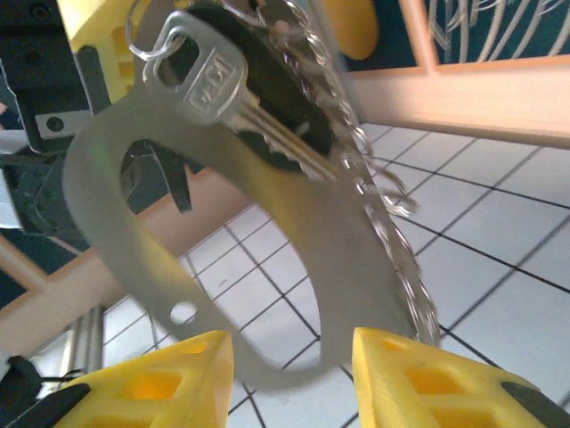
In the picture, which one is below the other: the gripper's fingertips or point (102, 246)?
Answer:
the gripper's fingertips
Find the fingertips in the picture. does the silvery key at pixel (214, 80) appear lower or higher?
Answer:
higher
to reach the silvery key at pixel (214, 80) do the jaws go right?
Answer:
no
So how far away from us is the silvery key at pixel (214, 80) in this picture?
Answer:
7.8 cm
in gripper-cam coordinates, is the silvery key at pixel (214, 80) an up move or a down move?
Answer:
up
